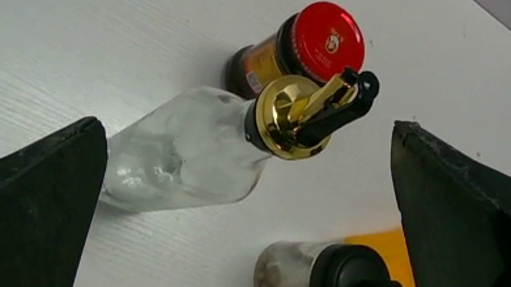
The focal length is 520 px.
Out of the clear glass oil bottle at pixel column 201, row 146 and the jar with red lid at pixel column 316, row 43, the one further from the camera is the jar with red lid.
